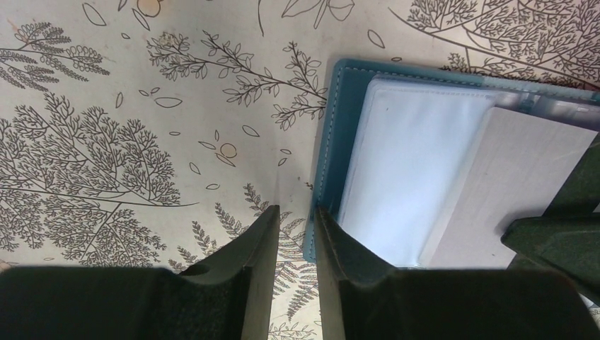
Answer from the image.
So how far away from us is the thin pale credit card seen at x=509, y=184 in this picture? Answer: Around 4.9 inches
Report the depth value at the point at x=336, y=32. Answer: Around 4.4 inches
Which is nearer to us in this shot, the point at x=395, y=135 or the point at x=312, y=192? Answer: The point at x=395, y=135
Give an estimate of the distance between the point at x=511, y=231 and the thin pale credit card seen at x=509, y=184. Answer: Around 0.8 inches
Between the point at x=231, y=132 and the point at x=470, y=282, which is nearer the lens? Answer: The point at x=470, y=282
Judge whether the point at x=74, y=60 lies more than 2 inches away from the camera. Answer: Yes
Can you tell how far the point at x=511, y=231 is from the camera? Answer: Around 5.0 inches
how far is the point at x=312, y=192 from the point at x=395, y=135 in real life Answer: Around 1.9 inches
